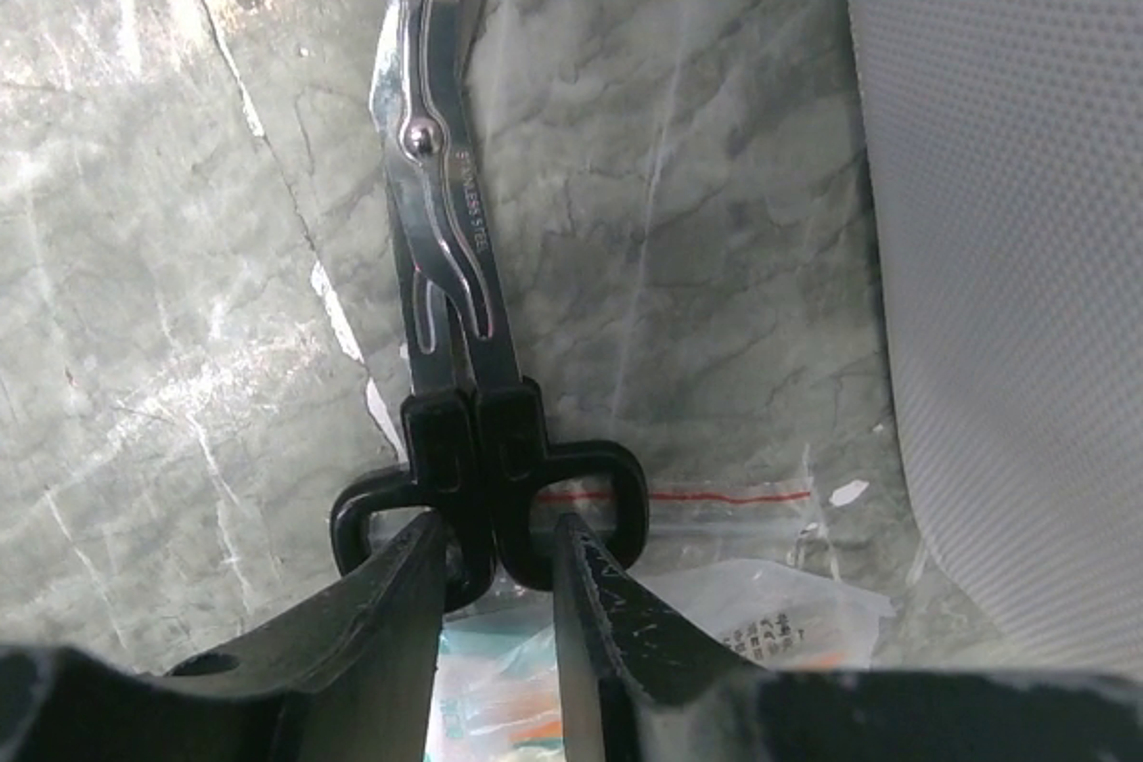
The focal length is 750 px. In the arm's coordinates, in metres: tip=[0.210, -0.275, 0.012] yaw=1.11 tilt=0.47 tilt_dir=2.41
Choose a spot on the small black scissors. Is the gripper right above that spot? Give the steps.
Small black scissors: at (481, 458)
Where the gripper would land: (498, 524)
Error right in the image ≈ -0.003 m
Error up in the image ≈ 0.017 m
Image right, in the arm's axes = (cos(yaw), sin(yaw)) = (cos(1.11), sin(1.11)) = (0.445, 0.896)
Image up, in the arm's axes = (-sin(yaw), cos(yaw)) = (-0.896, 0.445)
Move = error right × image right + error up × image up = -0.003 × (0.445, 0.896) + 0.017 × (-0.896, 0.445) = (-0.017, 0.005) m
New position = tip + move = (0.210, -0.275) + (-0.017, 0.005) = (0.193, -0.270) m
Length of the move = √((-0.017)² + 0.005²) = 0.018 m
Lined up (within 0.02 m)? 0.018 < 0.02, so yes
